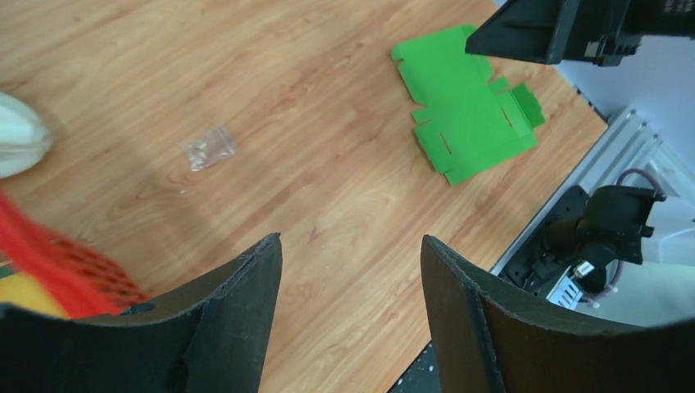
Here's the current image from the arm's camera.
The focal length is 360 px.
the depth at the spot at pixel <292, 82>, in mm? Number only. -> 491
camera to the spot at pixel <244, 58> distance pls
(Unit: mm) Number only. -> 483
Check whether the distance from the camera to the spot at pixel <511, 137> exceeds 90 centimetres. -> no
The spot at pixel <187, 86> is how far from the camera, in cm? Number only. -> 46
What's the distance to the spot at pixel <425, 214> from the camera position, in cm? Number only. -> 49
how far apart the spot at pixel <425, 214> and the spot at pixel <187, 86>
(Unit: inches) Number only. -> 14
